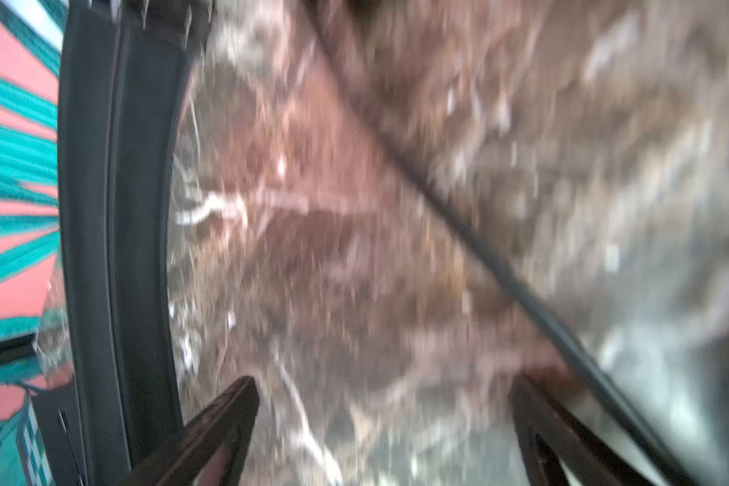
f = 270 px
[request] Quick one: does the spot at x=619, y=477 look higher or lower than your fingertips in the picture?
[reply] Lower
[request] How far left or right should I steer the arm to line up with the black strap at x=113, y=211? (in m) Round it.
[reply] Left 0.21 metres
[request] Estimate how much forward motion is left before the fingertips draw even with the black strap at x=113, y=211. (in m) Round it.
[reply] 0.14 metres
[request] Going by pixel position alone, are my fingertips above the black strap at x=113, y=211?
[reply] No
